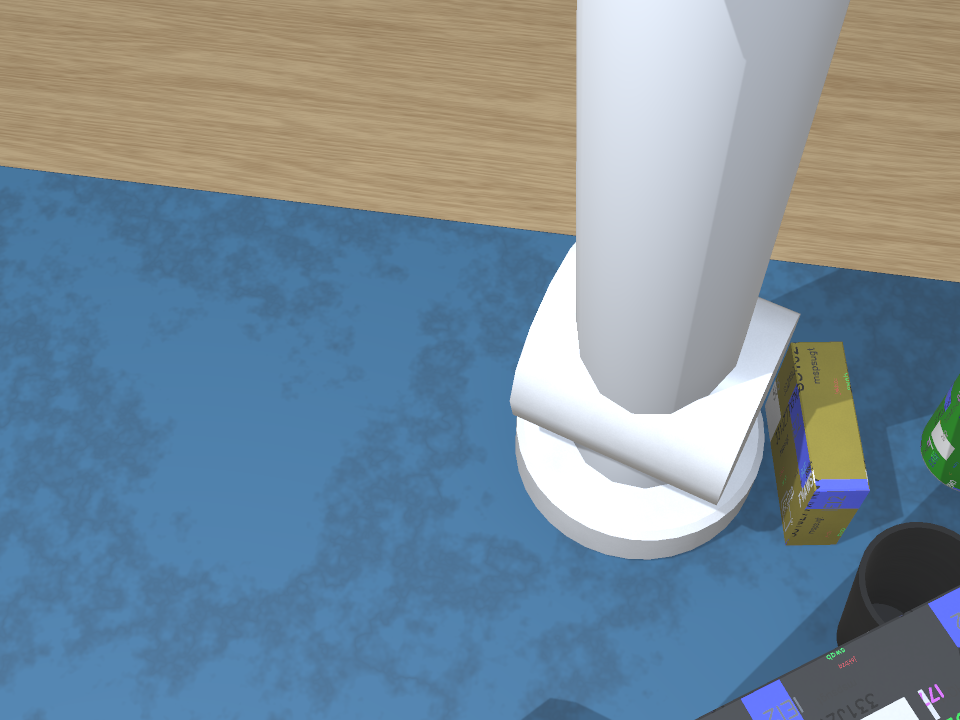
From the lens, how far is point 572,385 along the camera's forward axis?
2.067 ft

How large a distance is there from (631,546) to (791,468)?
97 millimetres

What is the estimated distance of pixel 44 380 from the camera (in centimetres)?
77.4

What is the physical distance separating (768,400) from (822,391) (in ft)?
0.233

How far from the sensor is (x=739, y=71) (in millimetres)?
359

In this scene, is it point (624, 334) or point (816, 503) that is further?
point (816, 503)

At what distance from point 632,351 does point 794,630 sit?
0.755ft

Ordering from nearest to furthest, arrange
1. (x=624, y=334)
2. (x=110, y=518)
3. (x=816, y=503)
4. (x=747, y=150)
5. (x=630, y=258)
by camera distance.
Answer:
(x=747, y=150) → (x=630, y=258) → (x=624, y=334) → (x=816, y=503) → (x=110, y=518)

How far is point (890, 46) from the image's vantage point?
2.086 m

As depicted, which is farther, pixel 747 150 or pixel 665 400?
pixel 665 400

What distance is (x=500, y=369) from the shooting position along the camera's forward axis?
2.553ft

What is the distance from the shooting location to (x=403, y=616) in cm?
70.2

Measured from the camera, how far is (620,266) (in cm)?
49.1

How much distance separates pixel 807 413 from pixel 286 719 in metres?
0.313

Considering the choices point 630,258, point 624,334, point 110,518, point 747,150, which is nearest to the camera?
point 747,150

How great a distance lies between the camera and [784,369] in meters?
0.717

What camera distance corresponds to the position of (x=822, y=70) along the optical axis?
38.5 centimetres

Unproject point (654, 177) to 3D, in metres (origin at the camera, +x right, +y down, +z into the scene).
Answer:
(0.056, -0.059, 0.419)

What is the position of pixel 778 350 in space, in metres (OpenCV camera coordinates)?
(0.140, -0.004, 0.612)

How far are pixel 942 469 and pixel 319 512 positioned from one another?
349mm

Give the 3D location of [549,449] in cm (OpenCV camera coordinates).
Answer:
(3.8, 4.9, 71.3)

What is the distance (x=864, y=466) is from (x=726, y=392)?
10.7 cm
